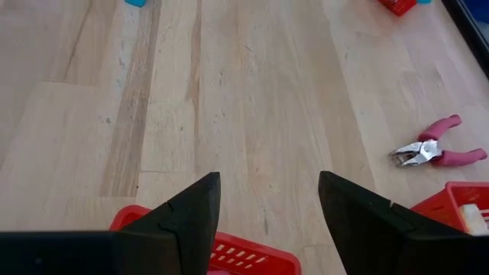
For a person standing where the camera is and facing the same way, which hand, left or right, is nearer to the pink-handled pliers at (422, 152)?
right
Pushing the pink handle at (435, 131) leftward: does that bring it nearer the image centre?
yes
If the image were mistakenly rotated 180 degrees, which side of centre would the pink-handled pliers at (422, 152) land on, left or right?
left
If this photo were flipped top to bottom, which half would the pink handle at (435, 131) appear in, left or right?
right
